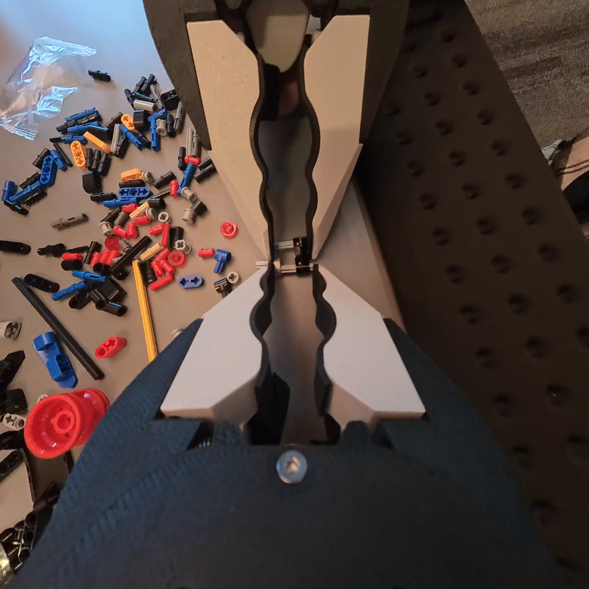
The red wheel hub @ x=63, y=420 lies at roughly 13.7 cm from the camera.
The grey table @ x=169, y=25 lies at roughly 9.0 cm from the camera.
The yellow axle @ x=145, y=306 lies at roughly 15.5 cm from the camera.
